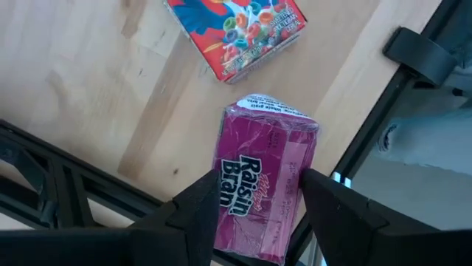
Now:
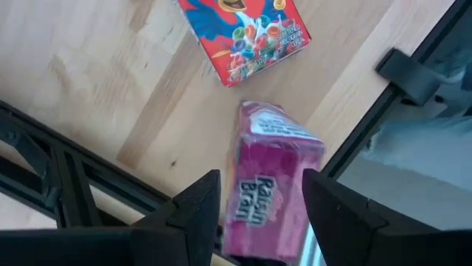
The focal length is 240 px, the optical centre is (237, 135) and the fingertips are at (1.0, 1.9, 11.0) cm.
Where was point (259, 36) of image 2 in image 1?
[251, 24]
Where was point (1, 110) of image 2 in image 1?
[1, 128]
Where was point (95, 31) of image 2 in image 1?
[89, 41]
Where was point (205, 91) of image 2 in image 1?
[202, 94]
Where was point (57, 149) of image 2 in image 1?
[55, 163]
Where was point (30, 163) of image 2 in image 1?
[28, 180]
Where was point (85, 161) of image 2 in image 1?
[84, 174]
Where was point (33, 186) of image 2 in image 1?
[31, 203]
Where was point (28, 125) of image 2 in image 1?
[27, 142]
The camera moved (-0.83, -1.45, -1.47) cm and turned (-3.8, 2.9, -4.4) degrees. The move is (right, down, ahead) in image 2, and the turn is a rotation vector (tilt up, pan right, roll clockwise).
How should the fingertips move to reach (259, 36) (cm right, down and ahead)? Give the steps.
Match in image 1: (251, 24)
Lens distortion: small
Corrected for the turn = (251, 24) rotated by (3.8, -2.9, 4.4) degrees = (248, 5)
Parallax in y = 5 − 36 = -31 px
Pixels from centre = 5 − 135 = -130 px
Depth = (focal length × move down − pixels from centre × move ahead) ÷ parallax = (240 × (-1.45) − (-130) × (-1.47)) ÷ (-31) = (-348 − 191.1) ÷ (-31) = -539.1 ÷ (-31) = 17.4 cm
Right of the camera = (x − centre x) × depth ÷ focal length = (259 − 237) × 17.4 ÷ 240 = 1.6 cm
Down from the camera = (y − centre y) × depth ÷ focal length = (36 − 135) × 17.4 ÷ 240 = -7.2 cm
From the fingertips = (right, down, depth) − fingertips = (1.6, -7.2, 17.4) − (1.0, 1.9, 11.0) = (0.6, -9.1, 6.4) cm
Between the fingers? no
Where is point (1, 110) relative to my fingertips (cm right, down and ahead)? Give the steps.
Match in image 1: (1, 128)
Lens distortion: small
Corrected for the turn = (1, 128) rotated by (3.8, -2.9, 4.4) degrees = (-24, 91)
Parallax in x = -24 − 1 = -25 px
Pixels from centre = -24 − 237 = -261 px
Depth = (focal length × move right − pixels from centre × move ahead) ÷ parallax = (240 × (-0.83) − (-261) × (-1.47)) ÷ (-25) = (-199.2 − 383.67) ÷ (-25) = -582.87 ÷ (-25) = 23.3 cm
Right of the camera ≈ -23.2 cm
Down from the camera ≈ -2.5 cm
From the fingertips = (right, down, depth) − fingertips = (-23.2, -2.5, 23.3) − (1.0, 1.9, 11.0) = (-24.2, -4.4, 12.3) cm
Between the fingers? no
